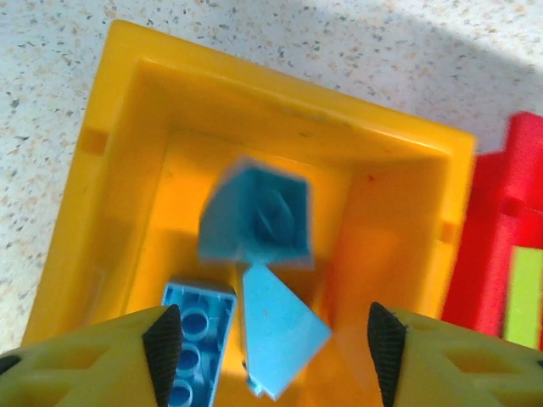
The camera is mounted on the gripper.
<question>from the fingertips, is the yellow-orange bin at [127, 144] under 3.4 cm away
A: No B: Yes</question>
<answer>A</answer>
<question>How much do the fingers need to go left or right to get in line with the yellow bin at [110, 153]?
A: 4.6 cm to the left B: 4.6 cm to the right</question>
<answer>A</answer>
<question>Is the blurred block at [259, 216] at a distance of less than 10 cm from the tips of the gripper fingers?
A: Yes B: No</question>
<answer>A</answer>
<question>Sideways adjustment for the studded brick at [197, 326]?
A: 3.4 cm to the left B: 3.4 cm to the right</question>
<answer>A</answer>
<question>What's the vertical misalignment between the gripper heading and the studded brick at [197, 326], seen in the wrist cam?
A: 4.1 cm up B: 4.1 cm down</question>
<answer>B</answer>
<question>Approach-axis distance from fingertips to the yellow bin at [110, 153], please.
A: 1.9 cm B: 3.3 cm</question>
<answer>A</answer>
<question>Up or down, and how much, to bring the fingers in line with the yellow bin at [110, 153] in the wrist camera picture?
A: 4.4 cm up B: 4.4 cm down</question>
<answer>A</answer>
